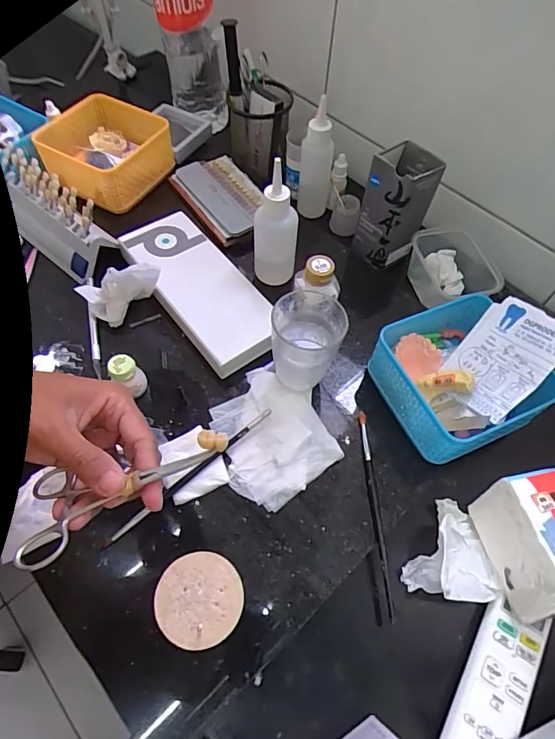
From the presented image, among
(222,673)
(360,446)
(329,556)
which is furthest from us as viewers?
(360,446)

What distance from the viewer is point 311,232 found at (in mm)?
595

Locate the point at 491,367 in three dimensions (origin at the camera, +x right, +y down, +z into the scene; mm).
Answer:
(201, -2, 410)

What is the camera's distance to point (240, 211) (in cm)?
55.9

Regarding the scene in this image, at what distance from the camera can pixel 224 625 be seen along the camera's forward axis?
0.33 m

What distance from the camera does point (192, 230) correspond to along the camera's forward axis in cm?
52.9

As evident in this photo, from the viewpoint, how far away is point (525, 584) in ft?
1.11

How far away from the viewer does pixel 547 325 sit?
38.7 centimetres

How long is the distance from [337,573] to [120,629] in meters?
0.18

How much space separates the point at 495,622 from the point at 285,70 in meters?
0.80

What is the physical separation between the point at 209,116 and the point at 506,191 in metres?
0.46

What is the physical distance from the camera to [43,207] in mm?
516

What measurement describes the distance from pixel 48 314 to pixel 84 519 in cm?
31.8

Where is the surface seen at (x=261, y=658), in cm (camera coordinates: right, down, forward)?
(-1.2, 22.3, 33.0)

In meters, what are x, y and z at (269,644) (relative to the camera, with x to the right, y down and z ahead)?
(-0.007, 0.214, 0.335)

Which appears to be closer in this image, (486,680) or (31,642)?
(486,680)

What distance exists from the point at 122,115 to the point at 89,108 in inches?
1.85

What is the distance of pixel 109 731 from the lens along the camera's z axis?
915 millimetres

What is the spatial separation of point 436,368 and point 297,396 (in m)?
0.14

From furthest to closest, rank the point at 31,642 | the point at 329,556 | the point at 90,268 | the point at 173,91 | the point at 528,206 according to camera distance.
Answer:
the point at 31,642 → the point at 173,91 → the point at 528,206 → the point at 90,268 → the point at 329,556

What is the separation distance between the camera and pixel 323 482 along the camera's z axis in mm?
403

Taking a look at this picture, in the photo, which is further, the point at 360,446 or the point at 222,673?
the point at 360,446

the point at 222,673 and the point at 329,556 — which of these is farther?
the point at 329,556
